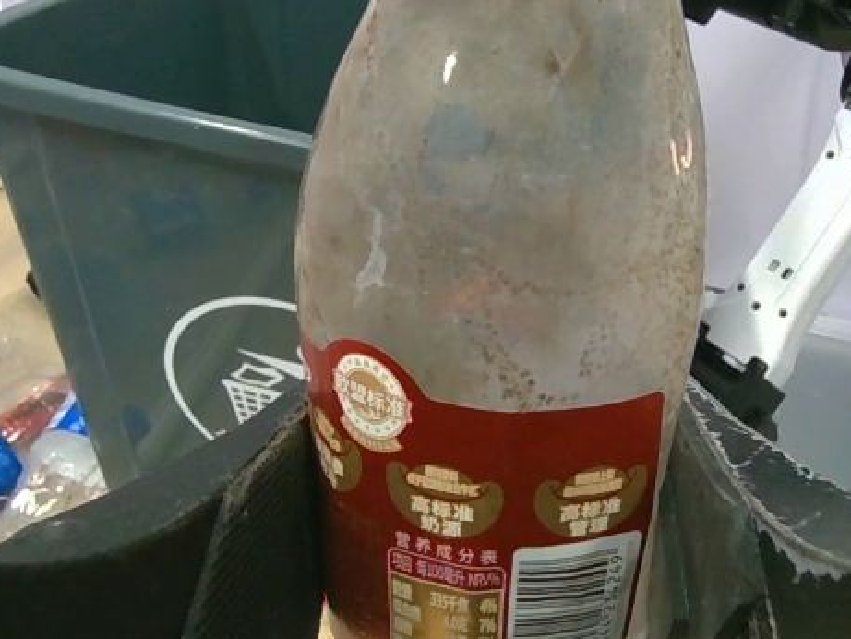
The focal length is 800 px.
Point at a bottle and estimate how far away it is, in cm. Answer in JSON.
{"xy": [503, 196], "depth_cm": 8.7}
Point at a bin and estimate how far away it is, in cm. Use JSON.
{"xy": [198, 150], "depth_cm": 31.8}
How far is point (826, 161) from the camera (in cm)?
54.2
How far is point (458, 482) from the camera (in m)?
0.098
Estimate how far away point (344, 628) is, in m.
0.116
